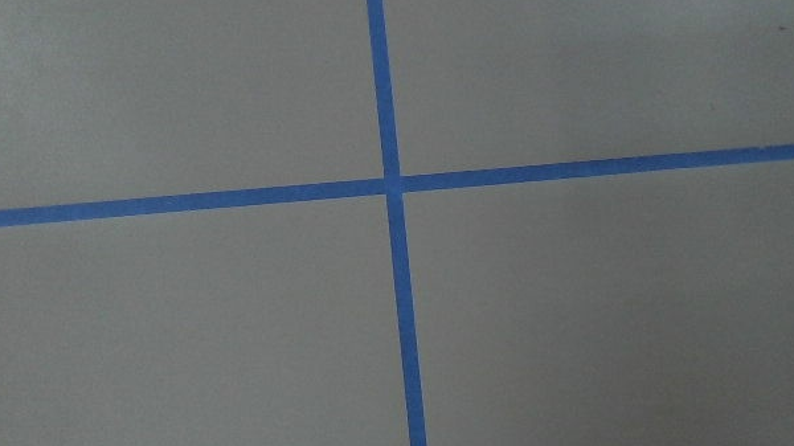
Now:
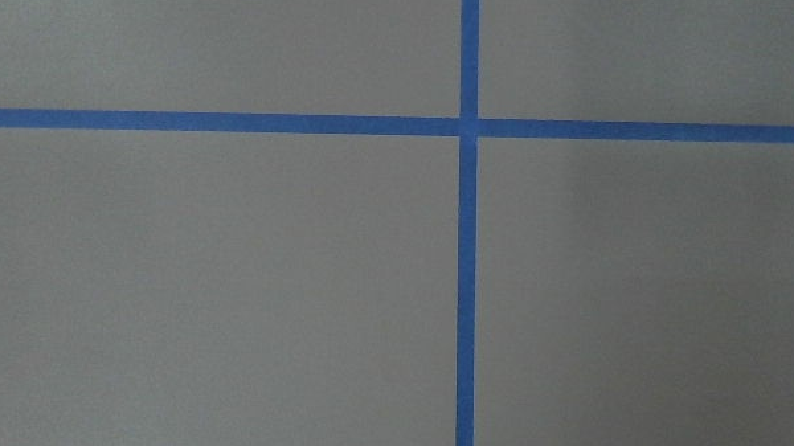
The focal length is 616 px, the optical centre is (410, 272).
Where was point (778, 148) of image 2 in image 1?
[677, 174]
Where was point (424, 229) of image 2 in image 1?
[362, 281]
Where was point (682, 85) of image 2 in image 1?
[581, 127]
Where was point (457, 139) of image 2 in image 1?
[384, 197]
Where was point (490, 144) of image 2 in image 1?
[414, 198]
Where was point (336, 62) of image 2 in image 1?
[268, 141]
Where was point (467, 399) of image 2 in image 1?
[419, 434]
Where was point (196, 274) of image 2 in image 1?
[157, 344]
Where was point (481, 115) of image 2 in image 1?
[403, 174]
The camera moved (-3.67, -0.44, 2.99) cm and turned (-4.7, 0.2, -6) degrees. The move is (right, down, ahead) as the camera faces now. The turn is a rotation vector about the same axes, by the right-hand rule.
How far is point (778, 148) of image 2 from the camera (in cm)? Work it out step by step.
Same point in image 1: (677, 174)
Lens distortion: small
Without the rotation = (677, 174) rotated by (4.7, -0.2, 6) degrees = (690, 151)
Parallax in x = 690 − 778 = -88 px
Pixels from centre = 690 − 410 = 280 px
Depth = (focal length × move right − pixels from centre × move ahead) / parallax = (616 × (-3.67) − 280 × 2.99) / (-88) = (-2260.72 − 837.2) / (-88) = -3097.92 / (-88) = 35.2 cm
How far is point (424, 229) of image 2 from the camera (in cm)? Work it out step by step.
Same point in image 1: (362, 281)
Lens distortion: small
Without the rotation = (362, 281) rotated by (4.7, -0.2, 6) degrees = (362, 225)
Parallax in x = 362 − 424 = -62 px
Pixels from centre = 362 − 410 = -48 px
Depth = (focal length × move right − pixels from centre × move ahead) / parallax = (616 × (-3.67) − (-48) × 2.99) / (-62) = (-2260.72 − (-143.52)) / (-62) = -2117.2 / (-62) = 34.1 cm
